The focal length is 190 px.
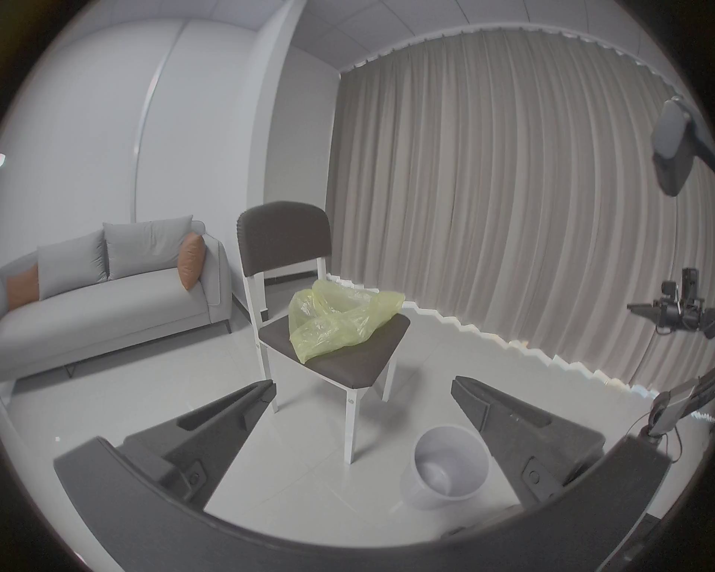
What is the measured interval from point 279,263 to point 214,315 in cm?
84.0

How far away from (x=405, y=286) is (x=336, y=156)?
177.1 centimetres

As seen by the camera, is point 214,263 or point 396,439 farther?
point 214,263

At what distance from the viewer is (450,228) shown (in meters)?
1.496

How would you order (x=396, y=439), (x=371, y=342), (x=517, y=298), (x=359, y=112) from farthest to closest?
(x=359, y=112), (x=517, y=298), (x=396, y=439), (x=371, y=342)

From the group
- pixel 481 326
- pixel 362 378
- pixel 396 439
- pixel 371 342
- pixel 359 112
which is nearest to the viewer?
pixel 362 378

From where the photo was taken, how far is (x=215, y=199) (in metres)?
1.260

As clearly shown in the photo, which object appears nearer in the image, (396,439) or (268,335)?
(268,335)

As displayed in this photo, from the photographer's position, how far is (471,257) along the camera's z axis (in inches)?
55.27

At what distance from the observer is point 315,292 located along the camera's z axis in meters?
0.591

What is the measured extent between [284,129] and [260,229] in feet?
6.428

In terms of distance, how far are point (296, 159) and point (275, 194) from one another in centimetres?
48.5

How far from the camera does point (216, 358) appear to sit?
0.916m

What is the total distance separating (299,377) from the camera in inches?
35.77

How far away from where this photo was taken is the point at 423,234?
1.655m

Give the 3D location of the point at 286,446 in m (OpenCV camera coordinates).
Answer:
(-0.264, 0.585, 0.556)

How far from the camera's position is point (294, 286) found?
6.971 ft

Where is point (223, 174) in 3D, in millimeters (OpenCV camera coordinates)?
(-1005, -841, 1131)

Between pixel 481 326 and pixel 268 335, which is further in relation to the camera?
pixel 481 326

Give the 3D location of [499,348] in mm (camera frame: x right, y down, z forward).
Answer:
(1064, 465, 1219)

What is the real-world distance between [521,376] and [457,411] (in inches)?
23.82

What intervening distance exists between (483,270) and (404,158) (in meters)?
1.237

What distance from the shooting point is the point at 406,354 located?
1.157 metres
